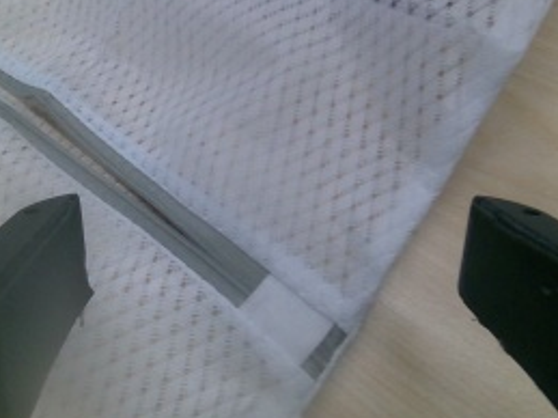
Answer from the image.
| sensor-to-spot at pixel column 59, row 186 distance (centimetres) | 17.0 |
| the spot at pixel column 287, row 380 distance from viewpoint (centimetres) | 13.5 |
| range to the spot at pixel column 143, row 412 (centimetres) | 13.9 |
| estimated depth of the spot at pixel column 365, row 281 (centimetres) | 14.6 |
| dist the spot at pixel column 287, row 380 to the spot at pixel column 70, row 352 (centimetres) | 7.0 |
| estimated depth of the spot at pixel column 70, row 352 (centimetres) | 14.6 |
| closest between the spot at pixel column 197, row 203 and the spot at pixel column 1, row 311 | spot at pixel column 1, row 311 |
